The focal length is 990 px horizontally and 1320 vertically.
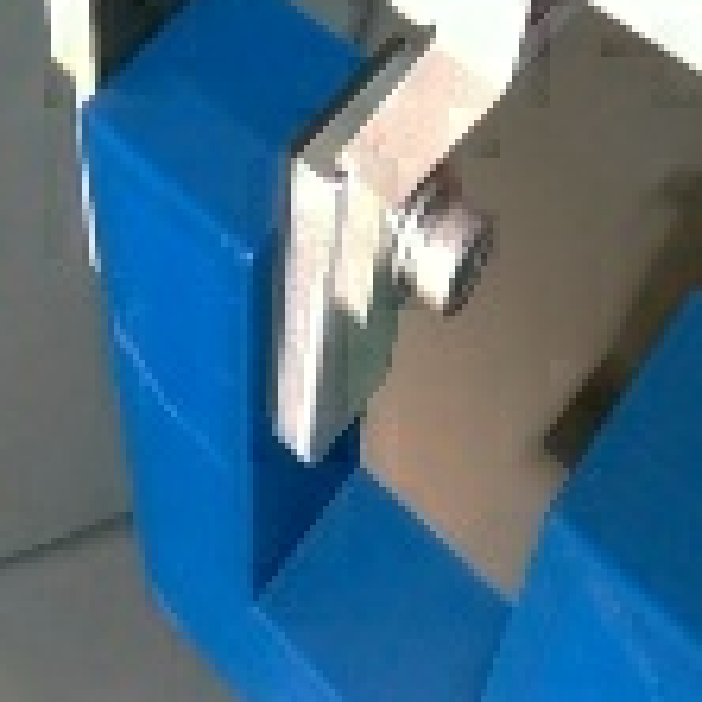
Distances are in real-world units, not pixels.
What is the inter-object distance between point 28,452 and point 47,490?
1.9cm

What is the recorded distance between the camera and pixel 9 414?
0.480 m

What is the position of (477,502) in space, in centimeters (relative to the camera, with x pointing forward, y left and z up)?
(44.0, -5.3, -5.0)

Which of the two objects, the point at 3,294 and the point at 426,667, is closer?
the point at 426,667

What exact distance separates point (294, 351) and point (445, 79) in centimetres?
3.3

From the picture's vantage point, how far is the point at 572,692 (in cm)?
11.9

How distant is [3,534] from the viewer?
50.0 centimetres

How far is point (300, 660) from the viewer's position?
16.6 cm

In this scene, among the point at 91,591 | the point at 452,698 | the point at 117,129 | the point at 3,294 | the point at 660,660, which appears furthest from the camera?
the point at 91,591

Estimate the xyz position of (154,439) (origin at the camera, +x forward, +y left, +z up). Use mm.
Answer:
(157, 32, -11)

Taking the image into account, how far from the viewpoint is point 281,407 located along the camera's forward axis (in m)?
0.135

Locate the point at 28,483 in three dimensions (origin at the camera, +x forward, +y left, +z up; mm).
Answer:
(494, 167, -51)

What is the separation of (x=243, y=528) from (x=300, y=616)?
0.022 metres

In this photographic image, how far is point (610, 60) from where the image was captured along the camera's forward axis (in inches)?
16.00

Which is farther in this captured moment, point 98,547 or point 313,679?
point 98,547

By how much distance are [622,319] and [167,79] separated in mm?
300

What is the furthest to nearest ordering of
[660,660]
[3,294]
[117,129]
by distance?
[3,294], [117,129], [660,660]

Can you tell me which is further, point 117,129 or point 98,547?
point 98,547

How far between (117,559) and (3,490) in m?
0.066

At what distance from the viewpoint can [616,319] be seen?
16.02 inches

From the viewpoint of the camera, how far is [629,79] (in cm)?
40.4

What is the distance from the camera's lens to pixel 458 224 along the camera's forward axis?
11.3 centimetres
